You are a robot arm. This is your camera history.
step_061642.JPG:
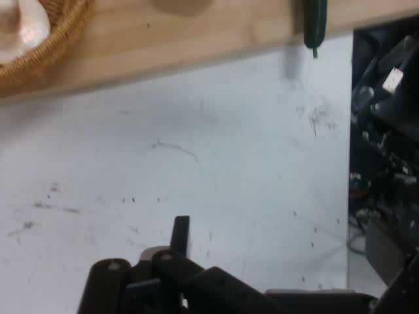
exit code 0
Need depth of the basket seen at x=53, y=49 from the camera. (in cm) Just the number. 34.1
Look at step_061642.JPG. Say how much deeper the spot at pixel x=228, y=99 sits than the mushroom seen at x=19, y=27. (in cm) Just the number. 5.7
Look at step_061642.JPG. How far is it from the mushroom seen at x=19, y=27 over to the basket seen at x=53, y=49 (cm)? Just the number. 4.6
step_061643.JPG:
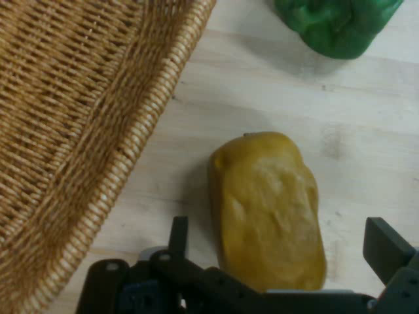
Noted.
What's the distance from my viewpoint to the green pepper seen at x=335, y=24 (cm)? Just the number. 22.5
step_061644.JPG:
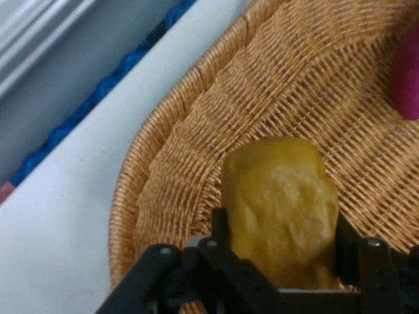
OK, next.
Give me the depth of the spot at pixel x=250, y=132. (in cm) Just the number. 30.8
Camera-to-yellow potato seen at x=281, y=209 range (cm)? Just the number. 15.1
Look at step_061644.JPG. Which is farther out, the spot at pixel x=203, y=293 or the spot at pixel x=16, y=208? spot at pixel x=16, y=208
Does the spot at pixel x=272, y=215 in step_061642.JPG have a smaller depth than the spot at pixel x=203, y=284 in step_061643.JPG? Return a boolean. False
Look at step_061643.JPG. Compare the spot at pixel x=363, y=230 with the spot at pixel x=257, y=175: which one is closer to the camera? spot at pixel x=257, y=175
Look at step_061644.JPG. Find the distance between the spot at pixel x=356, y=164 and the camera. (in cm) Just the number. 30.3
